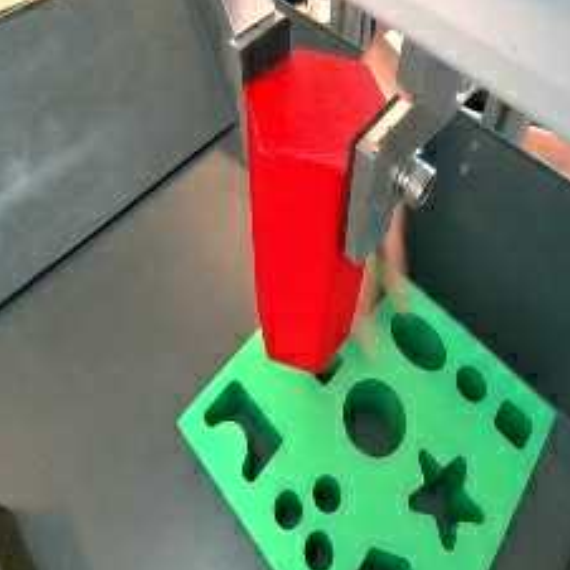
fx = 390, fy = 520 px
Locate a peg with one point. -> column 301, row 243
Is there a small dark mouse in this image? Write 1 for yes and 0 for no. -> 0
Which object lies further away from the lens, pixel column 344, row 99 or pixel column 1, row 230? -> pixel column 1, row 230
